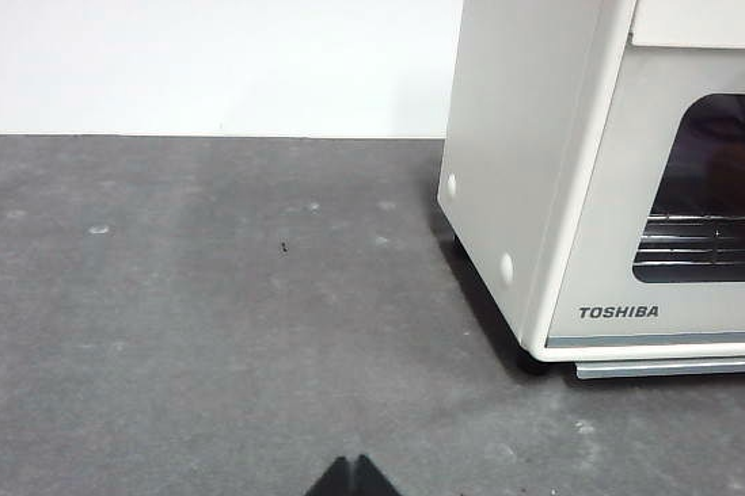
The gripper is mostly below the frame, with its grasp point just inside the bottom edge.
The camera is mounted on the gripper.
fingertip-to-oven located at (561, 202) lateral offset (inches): 3.6 right
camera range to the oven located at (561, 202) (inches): 10.9
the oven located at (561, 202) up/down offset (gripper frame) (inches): 1.0 up
